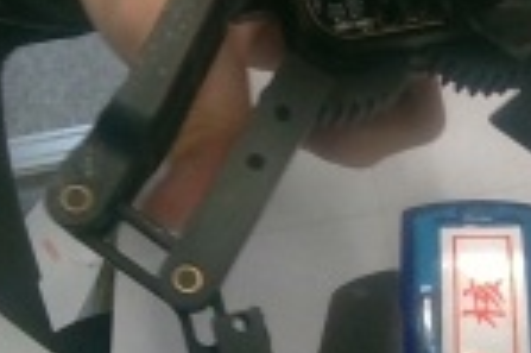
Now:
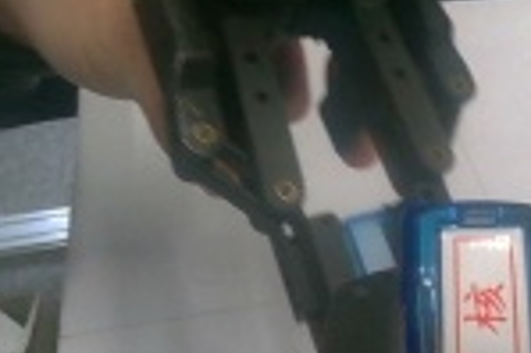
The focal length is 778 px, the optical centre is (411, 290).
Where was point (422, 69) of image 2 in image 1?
moved
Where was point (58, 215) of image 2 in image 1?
hidden
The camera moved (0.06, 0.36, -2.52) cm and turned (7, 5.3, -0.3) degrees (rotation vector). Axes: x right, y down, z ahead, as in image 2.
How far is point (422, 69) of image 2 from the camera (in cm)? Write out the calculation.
Match in image 1: it moved, so can't triangulate
Estimated depth ≈ 20.5 cm
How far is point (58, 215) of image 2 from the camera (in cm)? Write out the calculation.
Match in image 1: hidden, so can't triangulate
Estimated depth ≈ 142.8 cm
